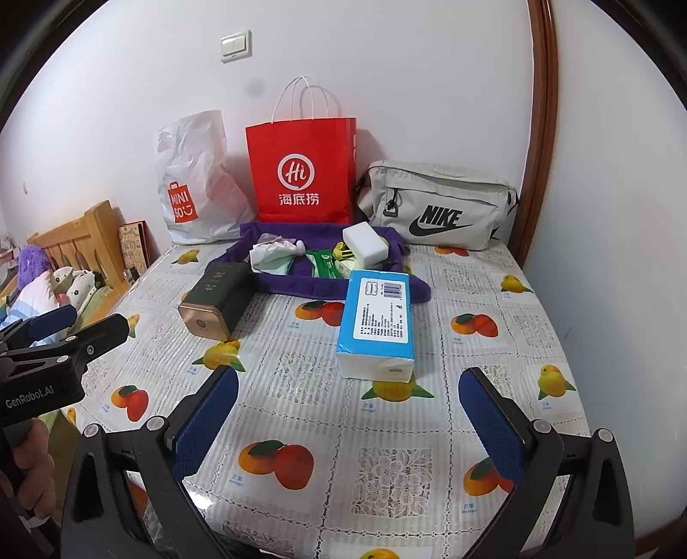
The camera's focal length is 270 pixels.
the tissue pack_width (metres)	0.087
more distant: the tissue pack or the tablecloth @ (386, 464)	tissue pack
